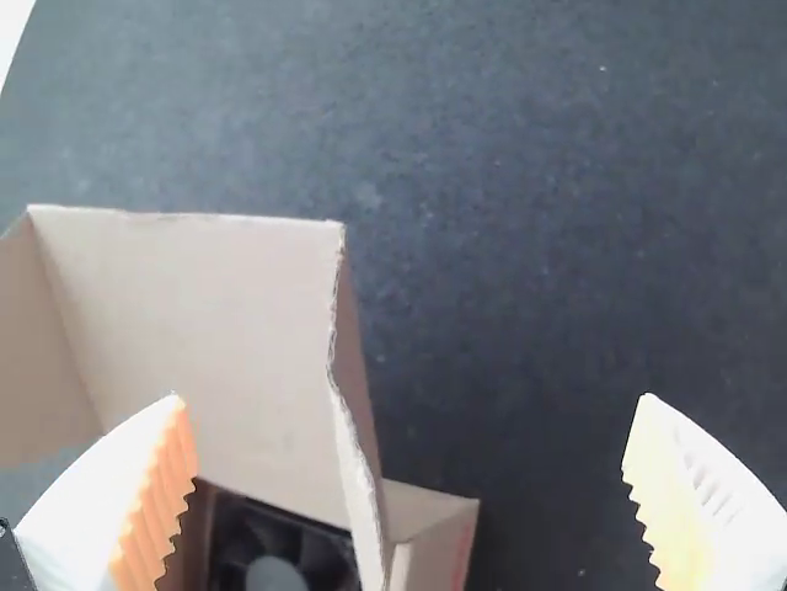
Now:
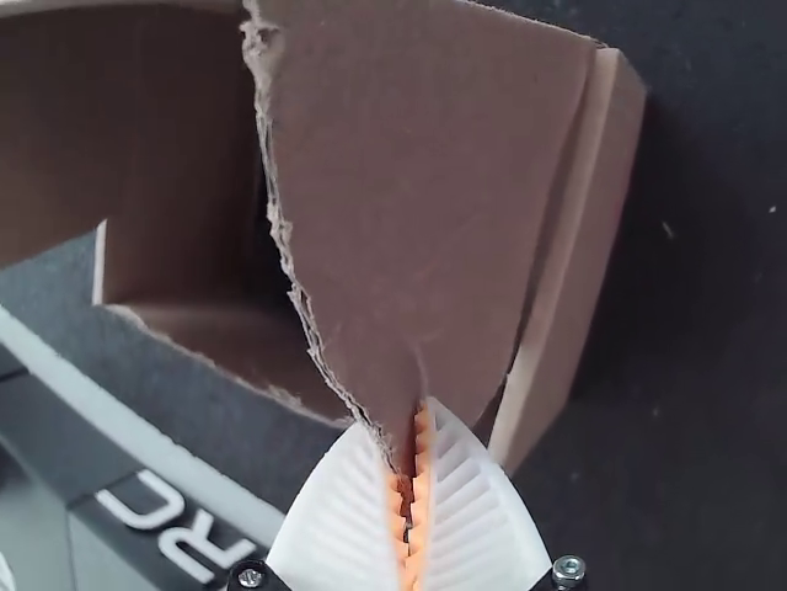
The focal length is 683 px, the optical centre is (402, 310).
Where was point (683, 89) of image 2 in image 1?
[503, 497]
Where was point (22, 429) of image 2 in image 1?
out of view
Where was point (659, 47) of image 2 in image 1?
[485, 465]
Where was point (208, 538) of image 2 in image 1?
out of view
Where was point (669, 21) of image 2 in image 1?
[493, 443]
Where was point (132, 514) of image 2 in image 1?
out of view
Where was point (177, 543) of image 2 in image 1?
out of view
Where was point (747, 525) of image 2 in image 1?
out of view
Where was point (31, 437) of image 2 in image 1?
out of view
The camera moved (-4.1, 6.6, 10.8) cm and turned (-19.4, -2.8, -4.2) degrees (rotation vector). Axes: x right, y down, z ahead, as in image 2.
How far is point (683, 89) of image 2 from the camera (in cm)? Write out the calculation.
Match in image 1: (503, 497)
Lens distortion: too large to triangulate
Depth: about 21.5 cm
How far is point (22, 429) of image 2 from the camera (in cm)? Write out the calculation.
Match in image 1: out of view, so can't triangulate
Depth: about 40.6 cm
